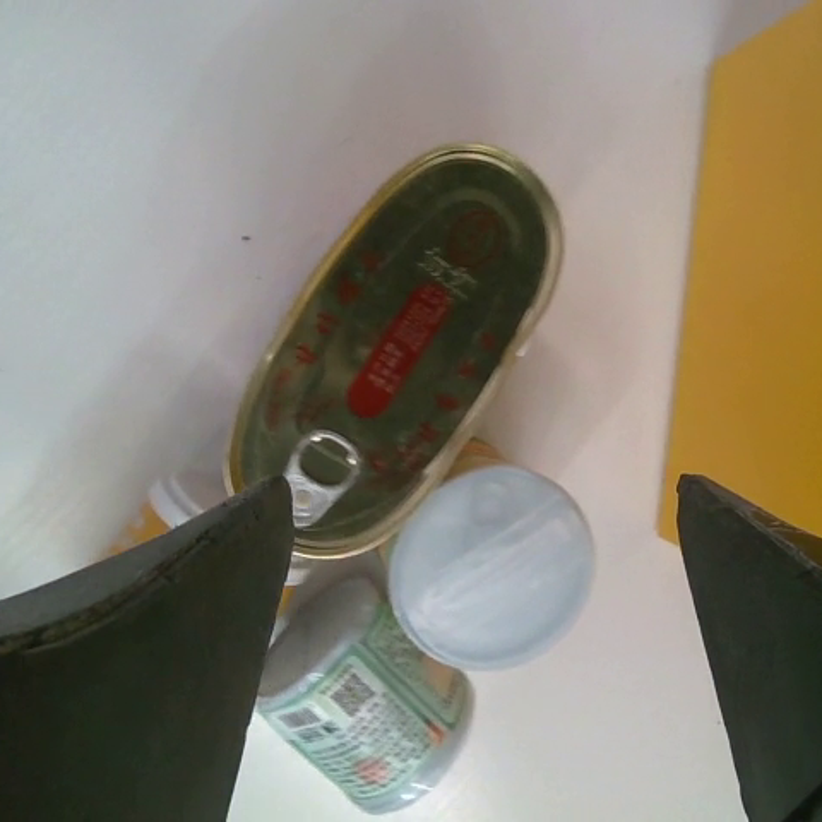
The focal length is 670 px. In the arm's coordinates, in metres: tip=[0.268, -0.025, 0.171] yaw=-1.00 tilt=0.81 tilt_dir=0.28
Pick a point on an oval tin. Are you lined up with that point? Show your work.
Oval tin: pixel (372, 386)
Spot straight below the gripper: (415, 443)
Error right in the picture ~ -0.014 m
Error up in the picture ~ 0.019 m
Picture right, in the arm's axes = (cos(yaw), sin(yaw)) = (cos(-1.00), sin(-1.00)) = (0.540, -0.841)
Picture up, in the arm's axes = (-sin(yaw), cos(yaw)) = (0.841, 0.540)
Move = error right * picture right + error up * picture up = -0.014 * (0.540, -0.841) + 0.019 * (0.841, 0.540) = (0.008, 0.022) m
Goal = tip + move = (0.268, -0.025) + (0.008, 0.022) = (0.276, -0.003) m
Distance to move = sqrt(0.008**2 + 0.022**2) = 0.023 m
Lined up (within 0.02 m)? 0.023 >= 0.02, so no
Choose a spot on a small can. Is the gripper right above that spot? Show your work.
Small can: pixel (379, 714)
Spot straight below the gripper: (415, 443)
Error right in the picture ~ -0.011 m
Error up in the picture ~ -0.107 m
Picture right, in the arm's axes = (cos(yaw), sin(yaw)) = (cos(-1.00), sin(-1.00)) = (0.540, -0.841)
Picture up, in the arm's axes = (-sin(yaw), cos(yaw)) = (0.841, 0.540)
Move = error right * picture right + error up * picture up = -0.011 * (0.540, -0.841) + (-0.107) * (0.841, 0.540) = (-0.096, -0.049) m
Goal = tip + move = (0.268, -0.025) + (-0.096, -0.049) = (0.172, -0.074) m
Distance to move = sqrt((-0.096)**2 + (-0.049)**2) = 0.108 m
Lined up (within 0.02 m)? 0.108 >= 0.02, so no
